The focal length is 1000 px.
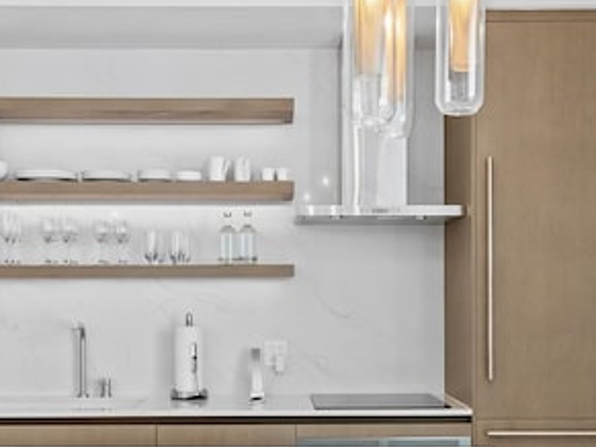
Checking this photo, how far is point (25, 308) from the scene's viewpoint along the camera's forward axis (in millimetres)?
4447

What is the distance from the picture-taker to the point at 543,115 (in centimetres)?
392

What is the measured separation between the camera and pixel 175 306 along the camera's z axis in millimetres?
4479

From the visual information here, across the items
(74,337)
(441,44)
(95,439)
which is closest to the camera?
(441,44)

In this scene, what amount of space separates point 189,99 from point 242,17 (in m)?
0.48

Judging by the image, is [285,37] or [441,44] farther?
[285,37]

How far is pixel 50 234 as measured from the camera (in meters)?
4.36

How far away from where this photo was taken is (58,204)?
14.7ft

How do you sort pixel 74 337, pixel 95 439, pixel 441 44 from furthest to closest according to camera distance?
pixel 74 337
pixel 95 439
pixel 441 44

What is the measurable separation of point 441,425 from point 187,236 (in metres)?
1.43

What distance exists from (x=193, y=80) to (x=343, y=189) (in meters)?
0.88

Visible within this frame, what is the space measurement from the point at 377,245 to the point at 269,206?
52 cm

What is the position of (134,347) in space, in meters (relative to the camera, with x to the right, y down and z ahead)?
(-0.74, 0.56, 4.45)

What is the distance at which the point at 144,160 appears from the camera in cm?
452

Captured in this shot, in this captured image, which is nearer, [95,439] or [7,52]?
[95,439]

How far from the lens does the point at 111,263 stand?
4.41m

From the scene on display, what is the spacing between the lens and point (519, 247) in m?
3.89

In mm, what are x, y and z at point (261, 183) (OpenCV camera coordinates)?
(-156, -166, 4239)

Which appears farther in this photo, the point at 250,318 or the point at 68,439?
the point at 250,318

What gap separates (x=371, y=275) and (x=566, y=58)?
1250 millimetres

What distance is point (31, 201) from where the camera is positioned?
4481mm

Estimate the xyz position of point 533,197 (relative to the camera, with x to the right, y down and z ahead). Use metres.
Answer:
(0.91, -0.10, 3.90)

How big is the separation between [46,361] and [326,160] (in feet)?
5.09
